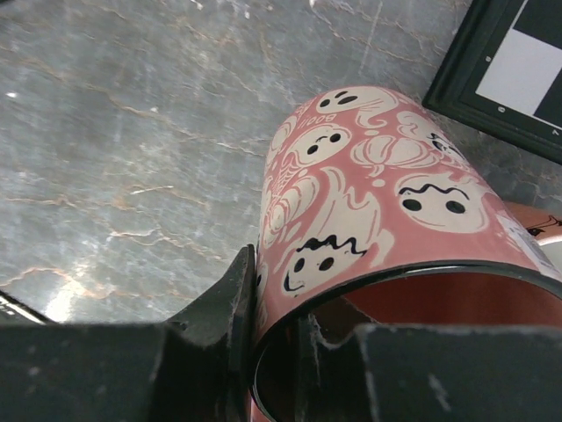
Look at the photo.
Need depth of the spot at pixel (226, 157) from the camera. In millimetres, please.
274 mm
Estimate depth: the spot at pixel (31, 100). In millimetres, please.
271 mm
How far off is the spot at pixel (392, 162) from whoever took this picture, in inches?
4.2 in
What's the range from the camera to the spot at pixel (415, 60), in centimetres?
24.6 cm
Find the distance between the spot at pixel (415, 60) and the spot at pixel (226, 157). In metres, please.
0.142 m
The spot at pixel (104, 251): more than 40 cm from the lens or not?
no
